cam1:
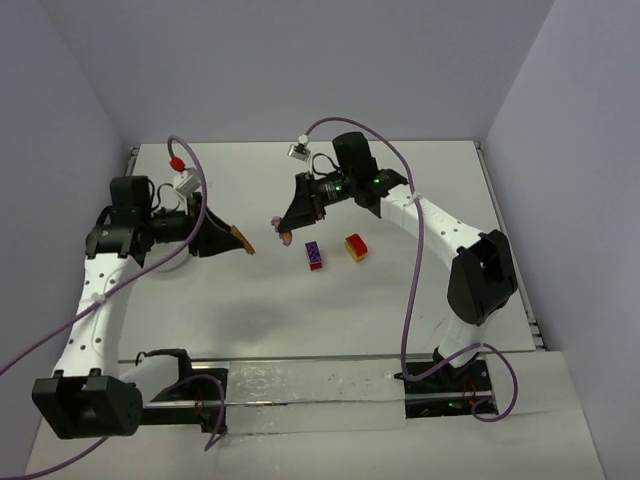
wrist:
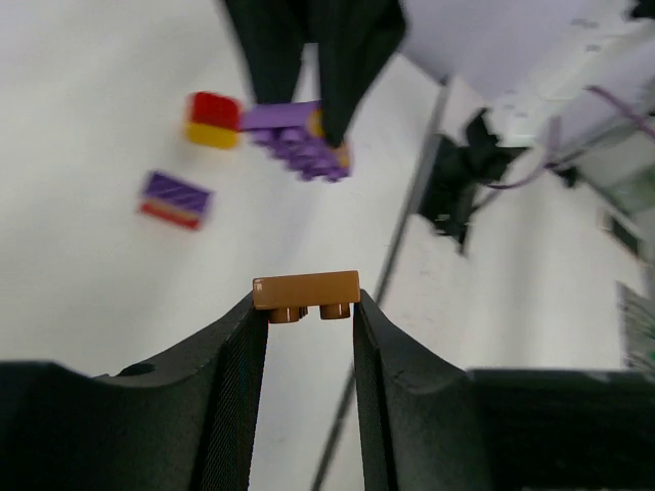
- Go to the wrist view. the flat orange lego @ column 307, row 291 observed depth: 4.7 inches
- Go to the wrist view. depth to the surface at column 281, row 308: 4.8 inches
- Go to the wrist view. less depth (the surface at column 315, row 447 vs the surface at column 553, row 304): the surface at column 315, row 447
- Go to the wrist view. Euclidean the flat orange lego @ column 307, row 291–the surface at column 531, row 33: 31.5 inches
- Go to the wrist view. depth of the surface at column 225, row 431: 3.4 inches
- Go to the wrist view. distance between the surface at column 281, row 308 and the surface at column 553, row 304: 27.9 inches
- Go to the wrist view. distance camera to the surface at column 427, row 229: 23.6 inches
